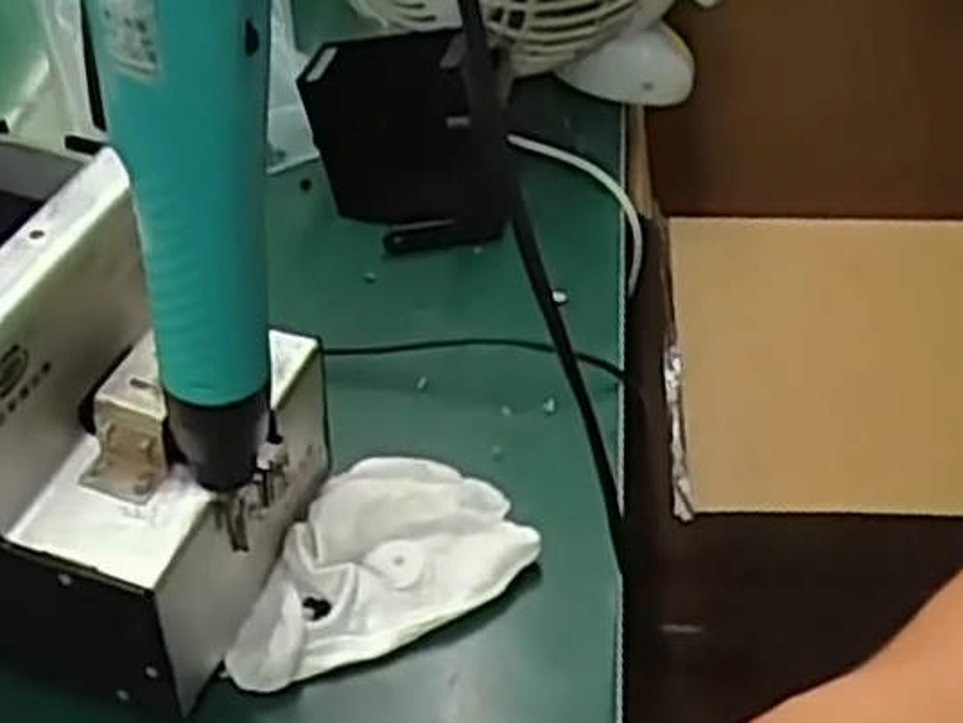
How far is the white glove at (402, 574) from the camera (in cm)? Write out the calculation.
Edges: (233, 683), (534, 529)
Real size ≈ 12.8 cm
Size in the image = sqrt((534 - 233)^2 + (683 - 529)^2) = 338 px
Focal length ≈ 1280 px
Distance from the camera = focal length * real size / size in the image = 1280 * 12.8 / 338 = 48.5 cm
